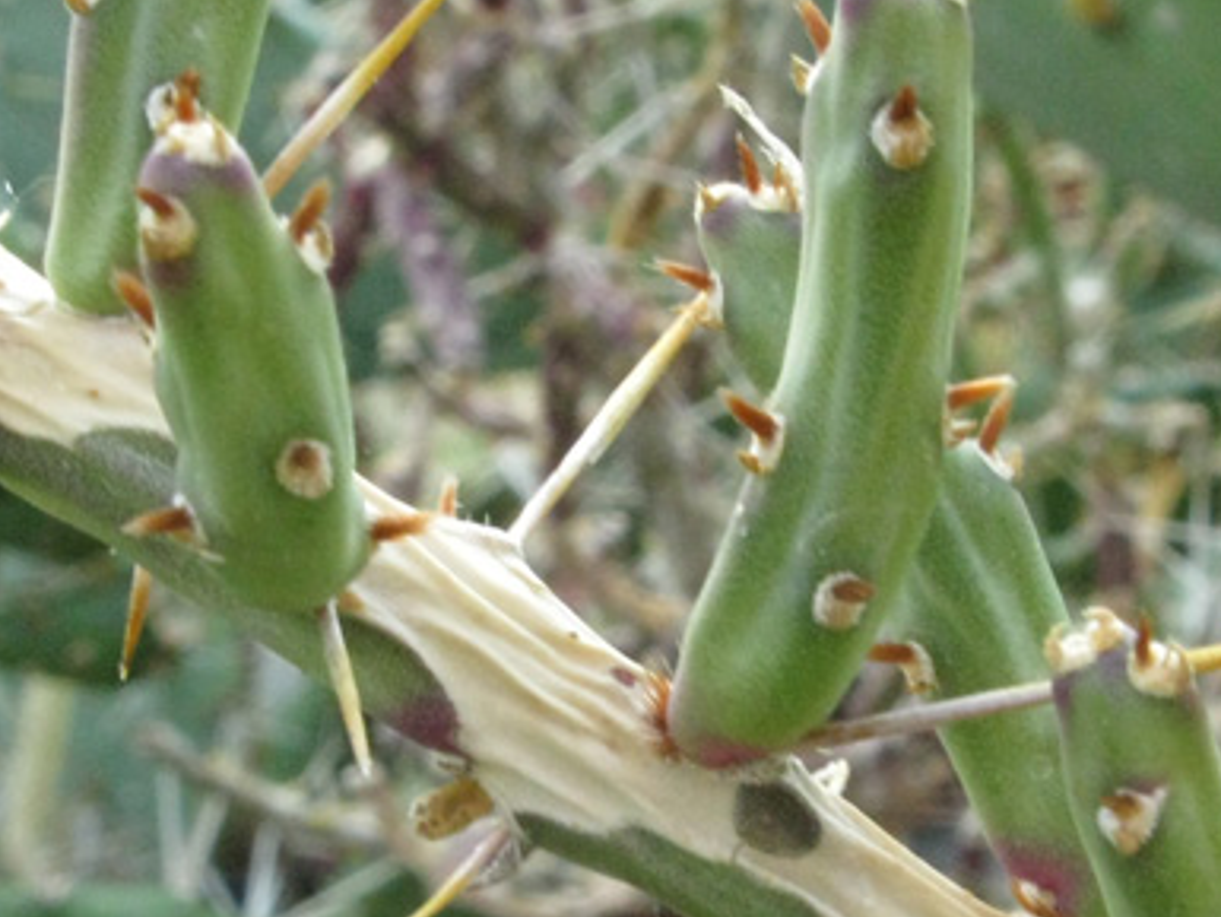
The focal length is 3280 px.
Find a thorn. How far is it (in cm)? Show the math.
Pixel: (613, 414)
Edge pixels: (512, 537), (708, 296)
Apparent size = sqrt((708 - 512)^2 + (537 - 296)^2) = 311 px
Actual size: about 1.8 cm
Distance from the camera = focal length * actual size / apparent size = 3280 * 1.8 / 311 = 19.0 cm
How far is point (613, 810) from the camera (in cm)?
17.3
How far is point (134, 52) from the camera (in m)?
0.170
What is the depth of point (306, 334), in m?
0.156
